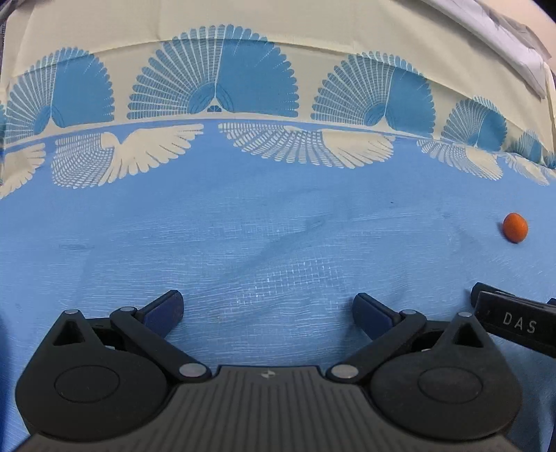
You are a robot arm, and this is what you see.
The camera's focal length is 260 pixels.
The z-distance from the camera to point (256, 150) is 320 millimetres.
Of point (296, 353) and point (298, 152), the one nearer the lens is point (296, 353).
Looking at point (69, 225) and point (334, 64), the one further back is point (334, 64).
